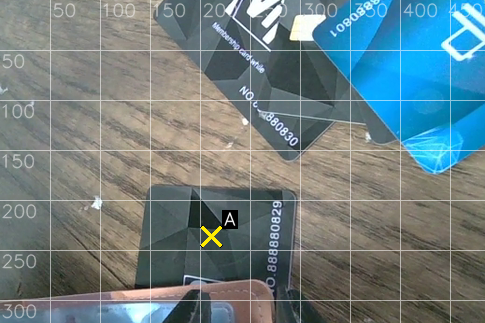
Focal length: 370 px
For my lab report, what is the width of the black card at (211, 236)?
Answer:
28 mm
